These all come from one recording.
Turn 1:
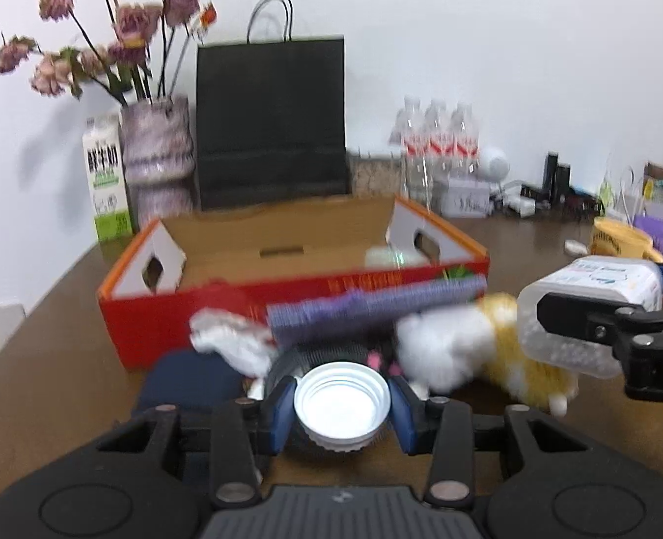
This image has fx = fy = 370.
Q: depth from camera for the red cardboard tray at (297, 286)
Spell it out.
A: two hundred seventy-one millimetres
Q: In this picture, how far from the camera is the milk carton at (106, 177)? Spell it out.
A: five hundred seventy-one millimetres
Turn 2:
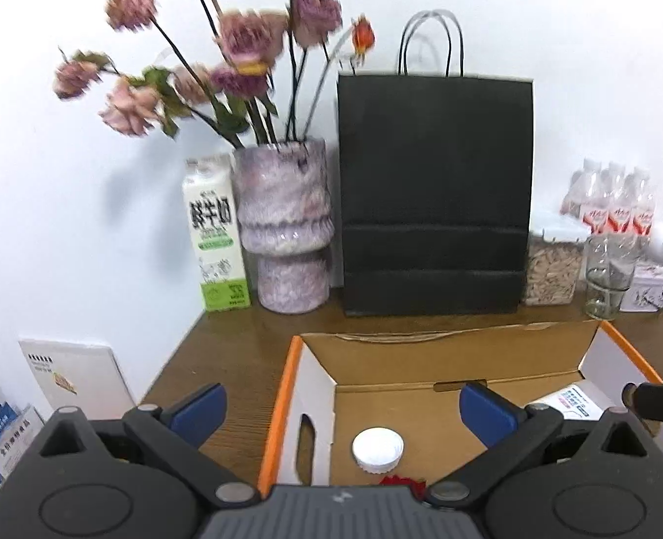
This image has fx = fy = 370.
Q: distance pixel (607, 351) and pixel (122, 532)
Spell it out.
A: four hundred twenty millimetres
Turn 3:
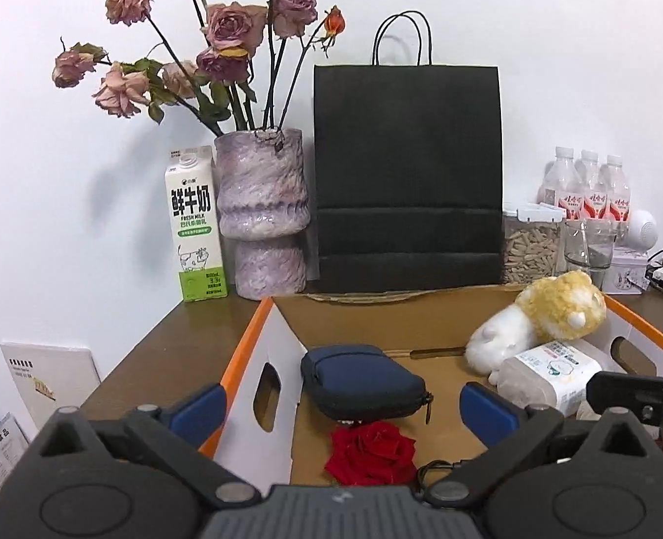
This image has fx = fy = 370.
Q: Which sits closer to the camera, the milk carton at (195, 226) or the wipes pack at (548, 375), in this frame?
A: the wipes pack
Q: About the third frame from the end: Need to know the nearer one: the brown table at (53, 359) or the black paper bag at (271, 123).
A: the brown table
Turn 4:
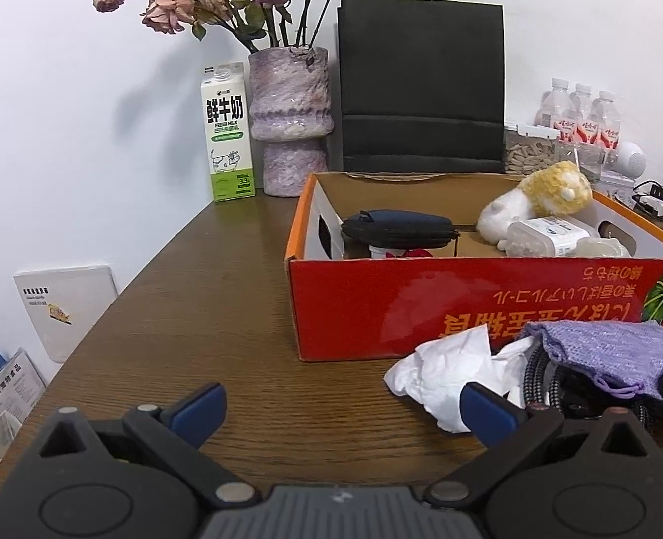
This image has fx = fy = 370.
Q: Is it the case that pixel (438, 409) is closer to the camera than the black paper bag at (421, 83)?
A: yep
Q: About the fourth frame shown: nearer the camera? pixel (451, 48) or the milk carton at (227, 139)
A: pixel (451, 48)
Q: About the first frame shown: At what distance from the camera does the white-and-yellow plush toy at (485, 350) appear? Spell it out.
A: two hundred twenty millimetres
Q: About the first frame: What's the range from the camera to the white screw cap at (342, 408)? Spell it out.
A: one hundred thirty-nine millimetres
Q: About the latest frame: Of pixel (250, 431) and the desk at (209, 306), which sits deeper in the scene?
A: the desk at (209, 306)
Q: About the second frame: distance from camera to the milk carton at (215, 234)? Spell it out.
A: five hundred eighteen millimetres
